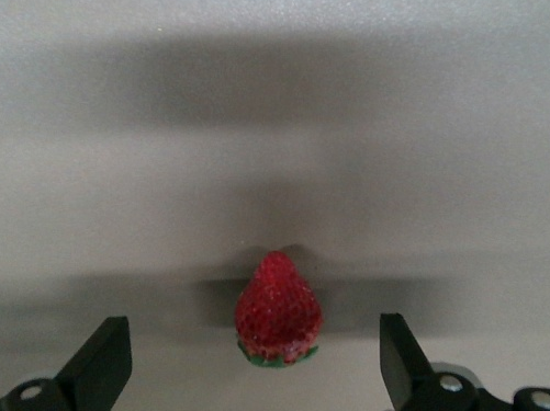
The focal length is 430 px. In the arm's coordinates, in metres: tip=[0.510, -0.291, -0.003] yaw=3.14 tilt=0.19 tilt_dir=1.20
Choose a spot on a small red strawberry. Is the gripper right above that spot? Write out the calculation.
Small red strawberry: pixel (277, 312)
Going straight down, the gripper lands at: (255, 321)
Error right in the picture ≈ 0.010 m
Error up in the picture ≈ 0.016 m
Picture right, in the arm's axes = (cos(yaw), sin(yaw)) = (cos(3.14), sin(3.14)) = (-1.000, 0.002)
Picture up, in the arm's axes = (-sin(yaw), cos(yaw)) = (-0.002, -1.000)
Move = error right × picture right + error up × picture up = 0.010 × (-1.000, 0.002) + 0.016 × (-0.002, -1.000) = (-0.010, -0.016) m
Goal = tip + move = (0.510, -0.291) + (-0.010, -0.016) = (0.500, -0.307) m
Distance to move = √((-0.010)² + (-0.016)²) = 0.019 m
Lined up (within 0.02 m)? 0.019 < 0.02, so yes
